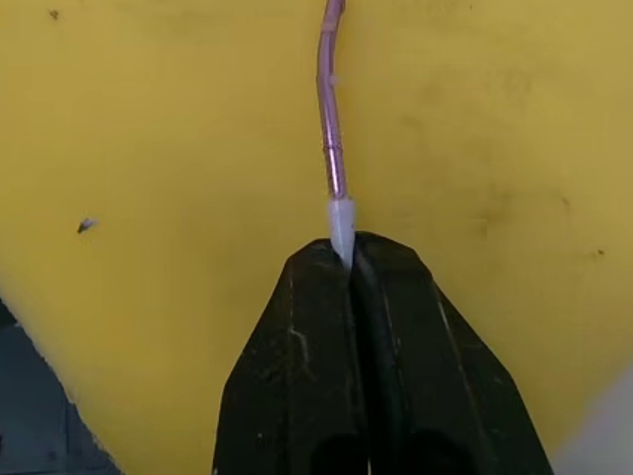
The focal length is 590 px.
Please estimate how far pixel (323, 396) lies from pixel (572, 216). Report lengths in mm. Just about 73 mm.
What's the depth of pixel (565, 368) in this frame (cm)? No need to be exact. Looks like 11 cm.
